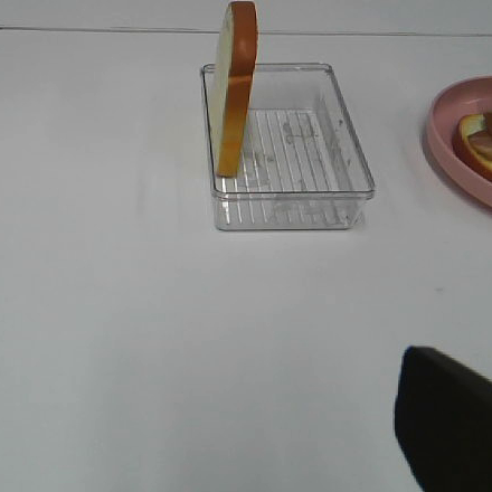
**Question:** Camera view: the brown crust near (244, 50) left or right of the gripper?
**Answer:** Right, as far as I can tell.

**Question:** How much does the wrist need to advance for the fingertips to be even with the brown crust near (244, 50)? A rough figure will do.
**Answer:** Roughly 36 centimeters.

